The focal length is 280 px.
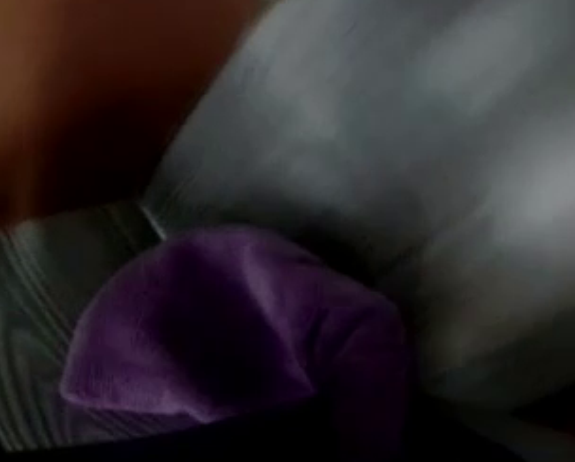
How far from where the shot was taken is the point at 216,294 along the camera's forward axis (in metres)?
0.125

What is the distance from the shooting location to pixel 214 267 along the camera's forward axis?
12.6cm

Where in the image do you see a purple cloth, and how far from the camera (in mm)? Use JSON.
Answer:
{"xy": [229, 330], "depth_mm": 121}

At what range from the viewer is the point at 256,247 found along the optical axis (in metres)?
0.119

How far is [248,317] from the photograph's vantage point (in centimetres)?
11.9

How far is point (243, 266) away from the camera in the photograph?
0.121 metres
